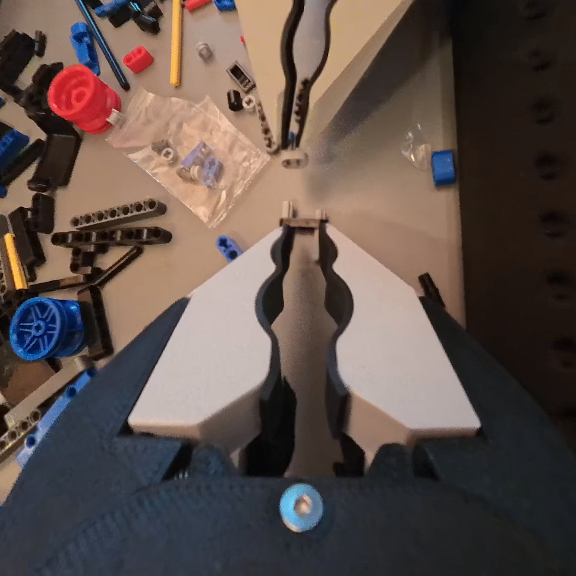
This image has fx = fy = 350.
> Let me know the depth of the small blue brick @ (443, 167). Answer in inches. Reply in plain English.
The camera is separated from the small blue brick @ (443, 167) by 5.6 inches.
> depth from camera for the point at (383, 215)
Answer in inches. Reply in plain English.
The range from the camera to the point at (383, 215) is 6.1 inches.
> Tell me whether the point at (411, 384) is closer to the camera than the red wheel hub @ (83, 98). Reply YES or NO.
YES
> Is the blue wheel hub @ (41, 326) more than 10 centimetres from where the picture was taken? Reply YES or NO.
YES
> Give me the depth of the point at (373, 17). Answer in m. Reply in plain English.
The depth of the point at (373, 17) is 0.104 metres.
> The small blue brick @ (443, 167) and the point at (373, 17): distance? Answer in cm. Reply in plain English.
In the real scene, the small blue brick @ (443, 167) and the point at (373, 17) are separated by 6.4 centimetres, point to point.
